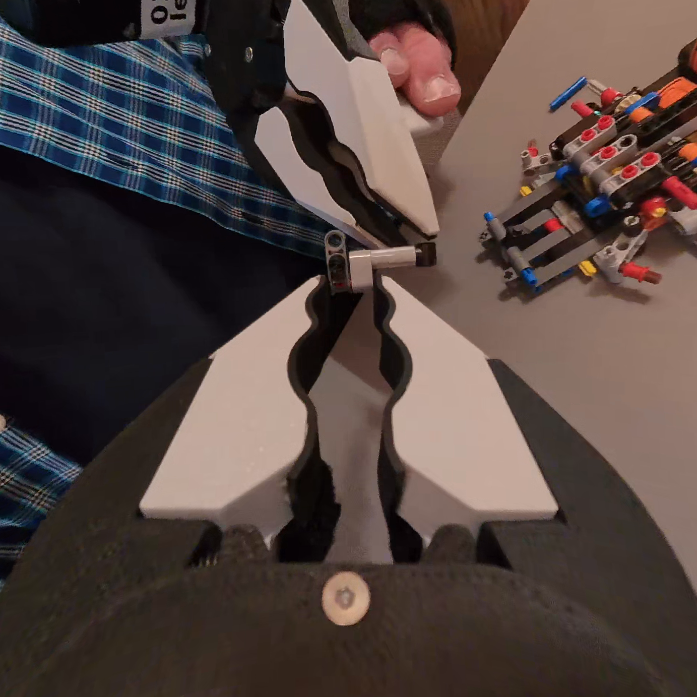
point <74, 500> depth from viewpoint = 0.07 m.
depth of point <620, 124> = 0.19 m.
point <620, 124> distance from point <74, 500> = 0.25 m.
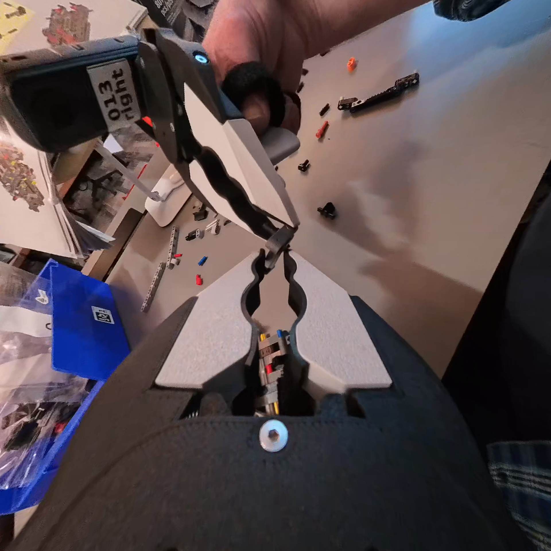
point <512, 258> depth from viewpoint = 0.16 m.
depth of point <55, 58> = 0.13 m.
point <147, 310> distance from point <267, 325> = 0.24 m.
